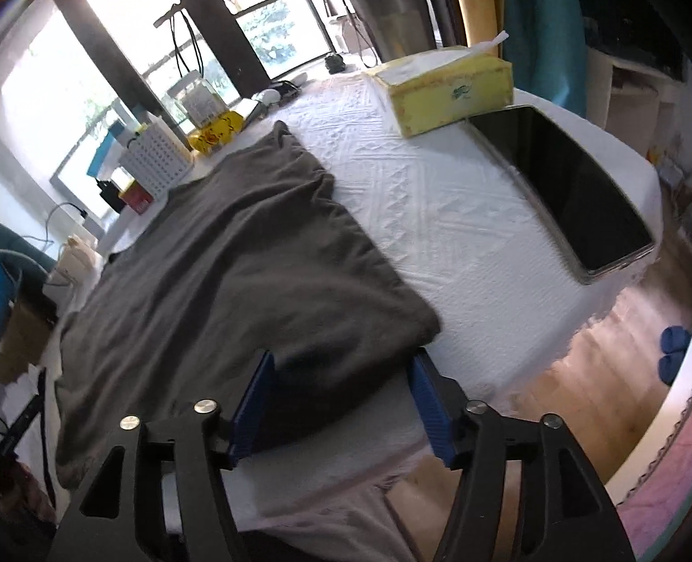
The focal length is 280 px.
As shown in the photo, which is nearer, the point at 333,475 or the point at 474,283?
the point at 333,475

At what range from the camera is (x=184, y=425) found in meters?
0.064

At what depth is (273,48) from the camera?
147.0 cm

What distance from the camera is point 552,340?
0.102 m

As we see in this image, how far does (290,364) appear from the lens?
12.8 cm

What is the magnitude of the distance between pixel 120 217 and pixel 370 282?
1.817 feet

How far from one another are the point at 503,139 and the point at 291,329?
0.644 feet

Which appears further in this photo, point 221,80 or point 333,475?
point 221,80

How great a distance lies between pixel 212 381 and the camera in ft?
0.475

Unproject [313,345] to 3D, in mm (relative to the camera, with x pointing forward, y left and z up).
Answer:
(129, 15, -31)

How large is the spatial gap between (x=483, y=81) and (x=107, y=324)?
0.479 meters

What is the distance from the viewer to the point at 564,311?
0.105 m

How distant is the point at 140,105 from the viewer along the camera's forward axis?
0.375 m

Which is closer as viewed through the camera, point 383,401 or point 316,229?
point 383,401

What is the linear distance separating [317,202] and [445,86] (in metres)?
0.139

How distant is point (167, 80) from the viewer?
120.4cm

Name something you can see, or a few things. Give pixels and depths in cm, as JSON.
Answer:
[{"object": "yellow tissue box", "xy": [442, 93], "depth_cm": 17.1}]

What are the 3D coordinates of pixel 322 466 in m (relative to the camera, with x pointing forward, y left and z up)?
(0.112, 0.011, -0.090)
